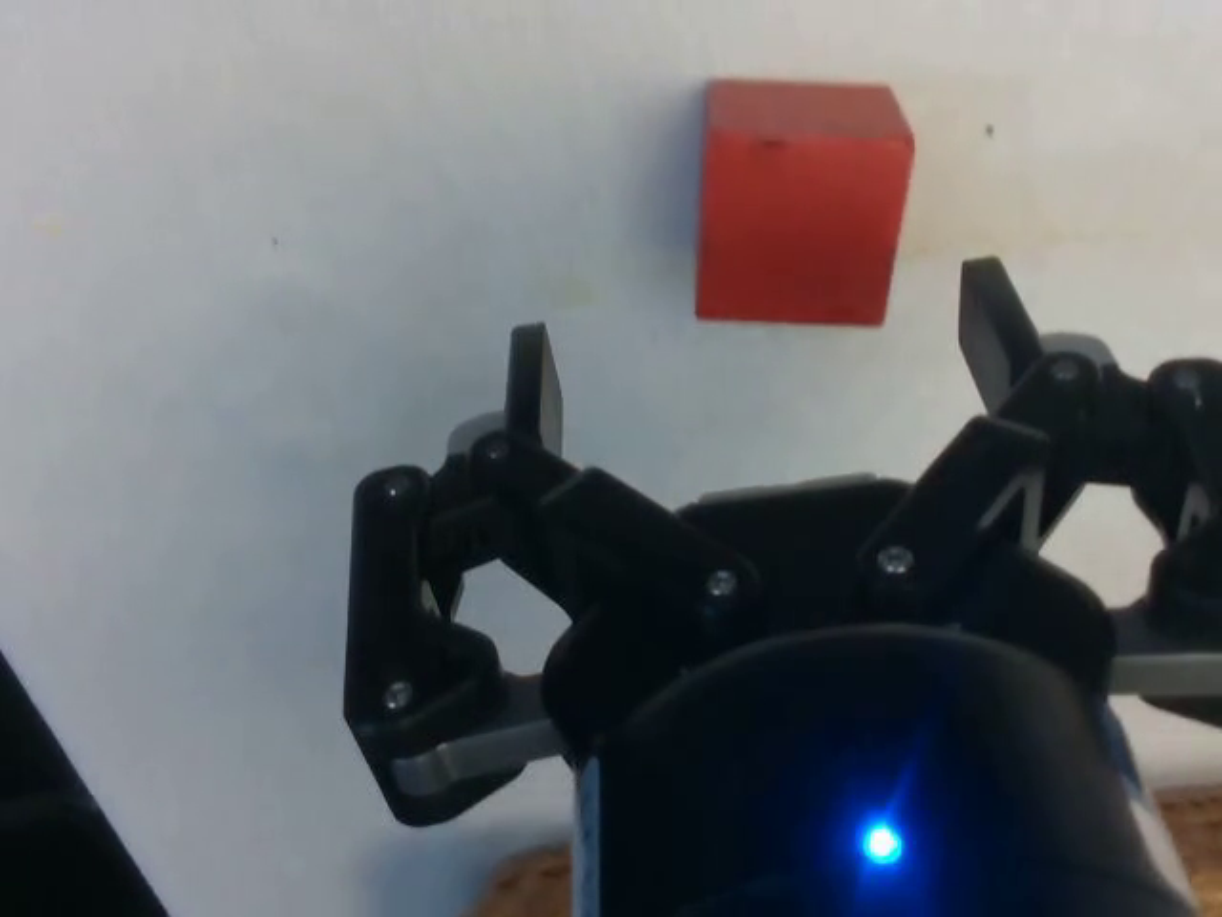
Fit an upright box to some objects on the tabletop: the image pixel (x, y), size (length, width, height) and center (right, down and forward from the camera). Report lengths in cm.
- red cube: [804, 184], [4.9, 4.8, 5.2], [4.7, -6.9, 30.5] cm

